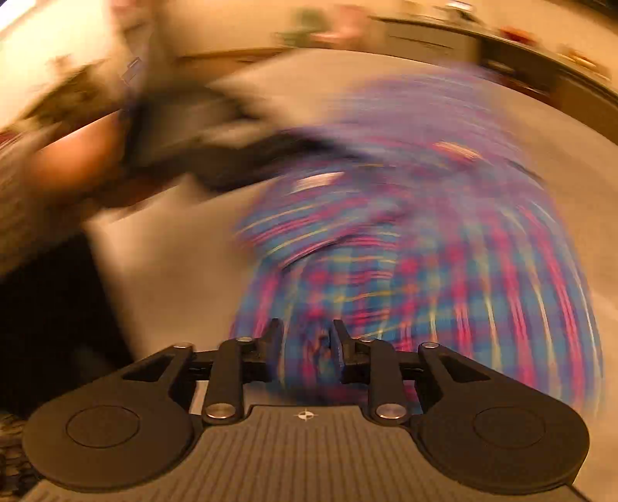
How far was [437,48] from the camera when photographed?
1.109 metres

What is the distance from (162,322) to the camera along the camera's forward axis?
0.236 metres

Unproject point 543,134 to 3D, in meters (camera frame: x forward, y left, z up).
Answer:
(0.349, -0.409, 0.230)

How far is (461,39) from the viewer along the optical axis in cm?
97.9

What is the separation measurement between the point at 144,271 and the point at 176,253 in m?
0.043

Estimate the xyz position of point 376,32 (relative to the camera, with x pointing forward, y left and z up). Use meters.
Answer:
(1.283, -0.382, 1.384)

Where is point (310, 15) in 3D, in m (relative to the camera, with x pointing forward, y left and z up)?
(1.687, 0.012, 2.006)

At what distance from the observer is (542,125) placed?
1.209ft

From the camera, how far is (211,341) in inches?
8.57

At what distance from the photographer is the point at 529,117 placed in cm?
38.9

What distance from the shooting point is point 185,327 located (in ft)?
0.751

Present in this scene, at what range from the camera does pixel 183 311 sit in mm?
239

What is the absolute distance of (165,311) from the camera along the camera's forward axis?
0.795ft
